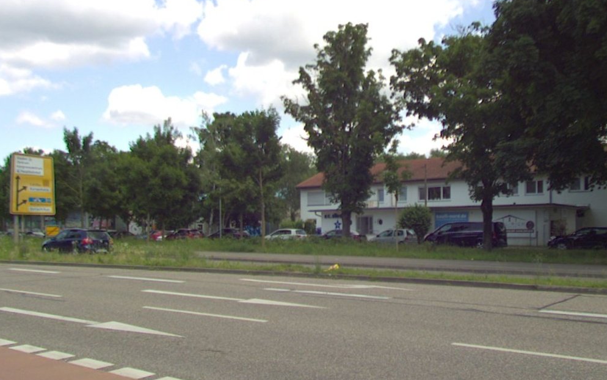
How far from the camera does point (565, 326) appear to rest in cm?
813

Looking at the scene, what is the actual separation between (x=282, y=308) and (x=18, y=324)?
4.16 metres

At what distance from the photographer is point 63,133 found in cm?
4756

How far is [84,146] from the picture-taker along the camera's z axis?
4755 centimetres

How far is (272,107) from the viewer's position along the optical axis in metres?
35.0

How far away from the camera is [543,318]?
29.4 ft

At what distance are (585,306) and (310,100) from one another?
1257 inches

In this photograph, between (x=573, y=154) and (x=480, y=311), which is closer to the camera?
(x=480, y=311)

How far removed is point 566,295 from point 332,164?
2925cm

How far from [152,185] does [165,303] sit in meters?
29.7

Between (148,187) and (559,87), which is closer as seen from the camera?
(559,87)

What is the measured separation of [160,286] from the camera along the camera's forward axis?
14748mm

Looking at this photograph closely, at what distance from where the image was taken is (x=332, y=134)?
4019cm

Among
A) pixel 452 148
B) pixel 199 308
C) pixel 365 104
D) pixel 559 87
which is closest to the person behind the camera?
pixel 199 308

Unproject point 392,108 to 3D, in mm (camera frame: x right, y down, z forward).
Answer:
(5674, -4998, 38828)

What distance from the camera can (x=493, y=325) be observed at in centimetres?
842

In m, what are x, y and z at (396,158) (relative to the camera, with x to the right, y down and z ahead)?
(4.45, -1.45, 29.09)

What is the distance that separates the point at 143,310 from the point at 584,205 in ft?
158

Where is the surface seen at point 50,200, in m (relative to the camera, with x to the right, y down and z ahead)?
(-18.67, 0.80, 45.32)

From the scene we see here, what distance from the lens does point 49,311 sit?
35.2ft

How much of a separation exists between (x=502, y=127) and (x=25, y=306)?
950 inches

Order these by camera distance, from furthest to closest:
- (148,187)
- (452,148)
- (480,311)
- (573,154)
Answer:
(148,187) → (452,148) → (573,154) → (480,311)

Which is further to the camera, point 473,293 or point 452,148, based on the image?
point 452,148
